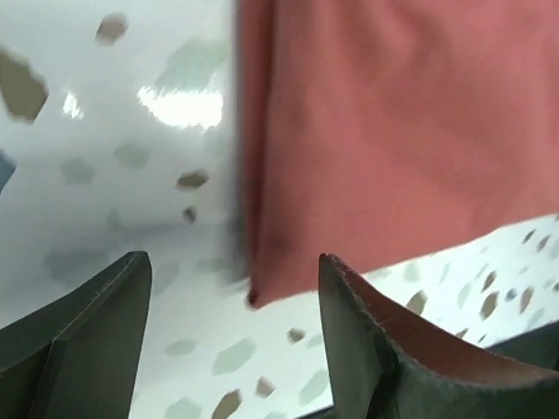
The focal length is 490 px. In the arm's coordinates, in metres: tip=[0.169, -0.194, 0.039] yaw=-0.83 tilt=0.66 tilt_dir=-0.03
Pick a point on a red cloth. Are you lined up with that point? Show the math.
Red cloth: at (449, 27)
Going straight down, the gripper lands at: (198, 225)
Gap right in the image ≈ 0.082 m
Gap up in the image ≈ 0.065 m
Image right, in the arm's axes = (cos(yaw), sin(yaw)) = (cos(-0.83), sin(-0.83)) = (0.675, -0.738)
Image up, in the arm's axes = (-sin(yaw), cos(yaw)) = (0.738, 0.675)
Move = gap right × image right + gap up × image up = 0.082 × (0.675, -0.738) + 0.065 × (0.738, 0.675) = (0.103, -0.017) m
New position = tip + move = (0.169, -0.194) + (0.103, -0.017) = (0.272, -0.211) m
Length of the move = √(0.103² + (-0.017)²) = 0.104 m
Lined up (within 0.02 m)? 0.104 ≥ 0.02, so no
